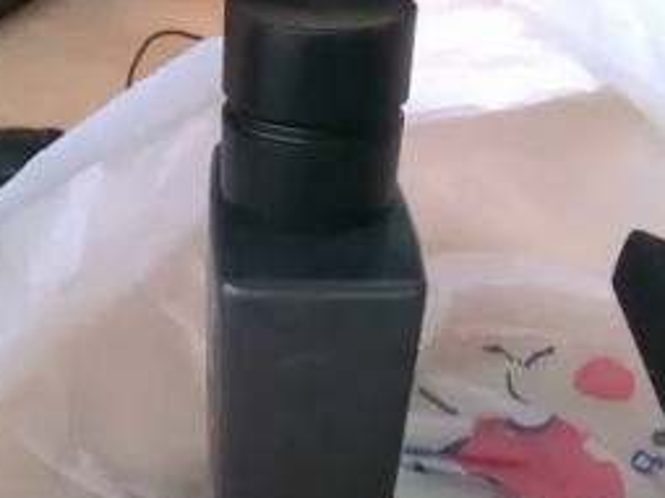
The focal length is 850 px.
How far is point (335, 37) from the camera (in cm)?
12.8
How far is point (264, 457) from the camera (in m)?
0.154
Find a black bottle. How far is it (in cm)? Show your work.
Position in the image: (316, 259)
Opposite edges: (213, 313), (421, 316)
Size in the image = sqrt((421 - 213)^2 + (316 - 313)^2) = 208 px
True size: about 3.4 cm
Distance from the camera = focal length * true size / size in the image = 850 * 3.4 / 208 = 13.9 cm
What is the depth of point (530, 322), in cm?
24.3
